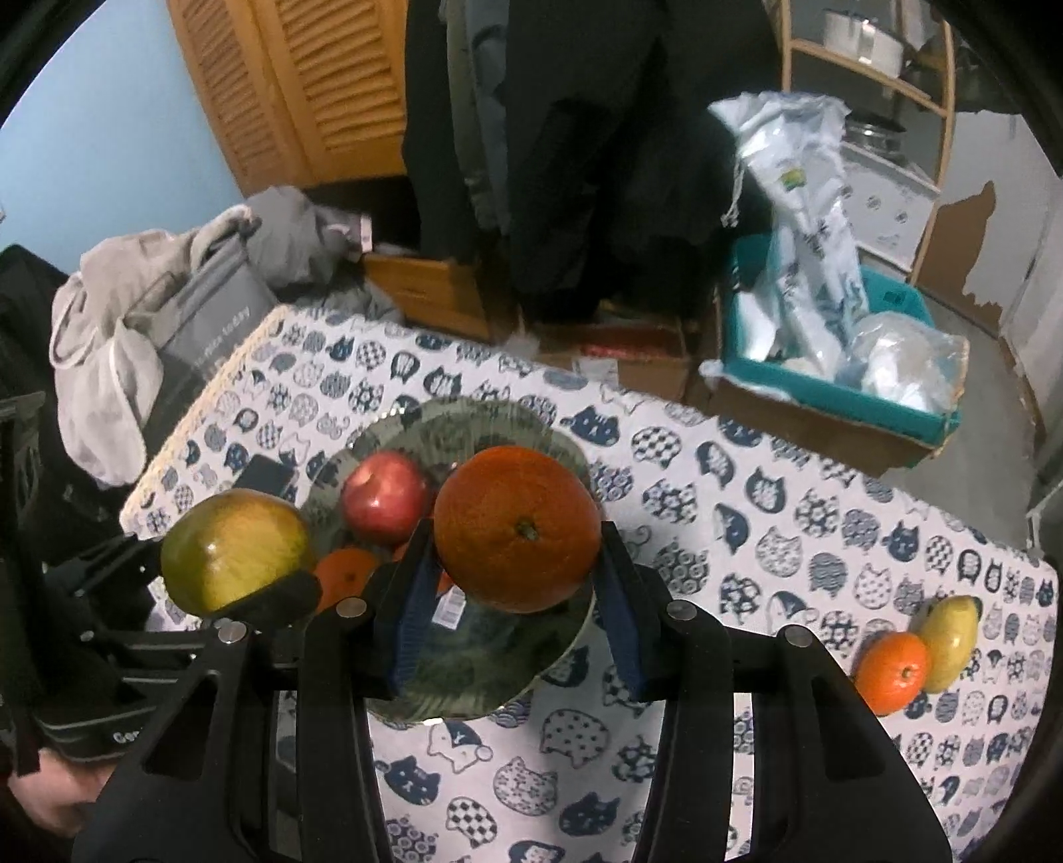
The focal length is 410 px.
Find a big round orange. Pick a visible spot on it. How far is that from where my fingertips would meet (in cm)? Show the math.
Where the fingertips would meet: pixel (517, 543), depth: about 12.9 cm
Big round orange: pixel (518, 528), depth: about 9.4 cm
Ahead = object depth - fingertip depth = 9.4 - 12.9 = -3.5 cm
Right of the fingertips: about 0.0 cm
Down from the fingertips: about -1.3 cm
Distance = sqrt(ahead^2 + right^2 + down^2) = sqrt((-3.5)^2 + 0.0^2 + (-1.3)^2) = 3.7 cm
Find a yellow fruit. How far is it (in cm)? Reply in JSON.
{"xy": [238, 540], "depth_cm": 12.6}
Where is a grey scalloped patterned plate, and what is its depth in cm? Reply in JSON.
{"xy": [478, 666], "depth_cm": 24.9}
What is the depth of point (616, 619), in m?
0.083
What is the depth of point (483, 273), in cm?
76.7
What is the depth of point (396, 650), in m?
0.067
